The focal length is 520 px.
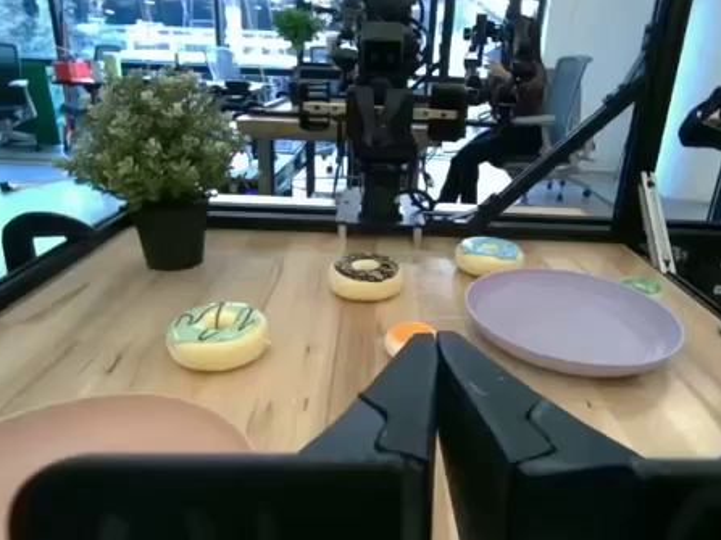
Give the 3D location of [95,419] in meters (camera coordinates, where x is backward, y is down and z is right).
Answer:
(-0.337, 0.094, -0.166)

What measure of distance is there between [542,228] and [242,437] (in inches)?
22.62

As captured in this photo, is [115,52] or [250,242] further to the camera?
[115,52]

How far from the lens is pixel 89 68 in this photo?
3.95 meters

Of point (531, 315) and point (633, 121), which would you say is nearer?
point (531, 315)

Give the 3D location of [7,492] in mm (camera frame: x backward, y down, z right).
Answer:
(-294, 121, -192)

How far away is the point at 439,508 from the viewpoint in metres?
0.30

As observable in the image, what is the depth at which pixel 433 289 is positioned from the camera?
0.58m

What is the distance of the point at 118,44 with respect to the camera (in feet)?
12.73

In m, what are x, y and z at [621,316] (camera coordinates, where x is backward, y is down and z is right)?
(-0.503, 0.047, 0.260)

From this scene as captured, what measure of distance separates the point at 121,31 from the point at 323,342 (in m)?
4.18

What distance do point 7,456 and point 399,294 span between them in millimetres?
365

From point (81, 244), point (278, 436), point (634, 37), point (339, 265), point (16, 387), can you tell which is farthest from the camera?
point (634, 37)

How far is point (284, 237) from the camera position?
0.73 meters

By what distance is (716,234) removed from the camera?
0.74 metres

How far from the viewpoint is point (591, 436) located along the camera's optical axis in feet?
0.20

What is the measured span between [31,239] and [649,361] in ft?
2.22

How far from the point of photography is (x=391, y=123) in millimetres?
550

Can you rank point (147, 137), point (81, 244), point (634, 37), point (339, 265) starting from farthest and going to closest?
point (634, 37) > point (81, 244) > point (339, 265) > point (147, 137)

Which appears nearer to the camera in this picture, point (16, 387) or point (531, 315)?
point (16, 387)

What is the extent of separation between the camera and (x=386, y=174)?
0.72 m

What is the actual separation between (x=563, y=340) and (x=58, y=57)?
4.51 meters
